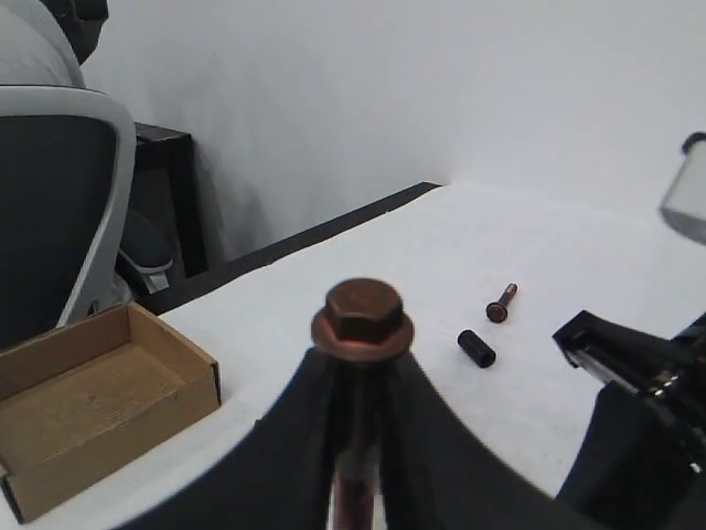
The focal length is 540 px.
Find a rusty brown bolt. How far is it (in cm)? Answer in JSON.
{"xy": [364, 326], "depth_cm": 9.4}
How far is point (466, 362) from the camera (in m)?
0.465
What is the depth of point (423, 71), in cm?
83.3
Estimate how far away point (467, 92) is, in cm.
79.2
